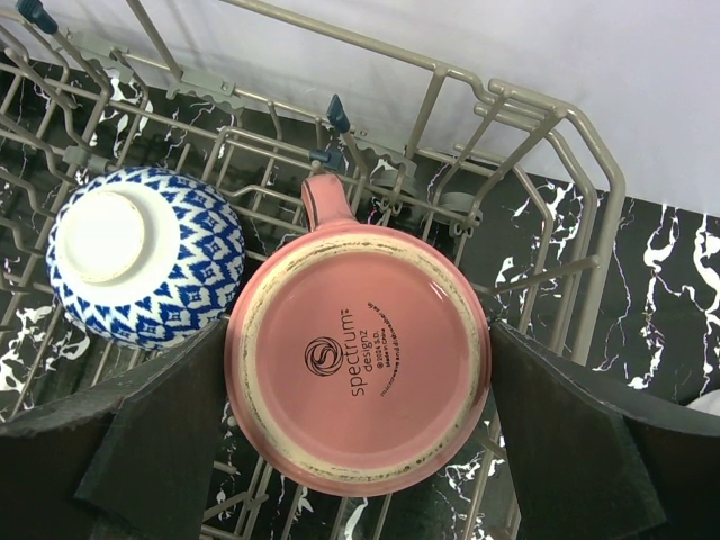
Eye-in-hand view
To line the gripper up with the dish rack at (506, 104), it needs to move 2.5 inches right.
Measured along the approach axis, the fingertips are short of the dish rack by 3.8 inches.
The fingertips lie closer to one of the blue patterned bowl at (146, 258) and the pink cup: the pink cup.
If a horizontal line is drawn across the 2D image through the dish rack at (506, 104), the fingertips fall below it.
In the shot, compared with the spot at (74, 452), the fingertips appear higher.
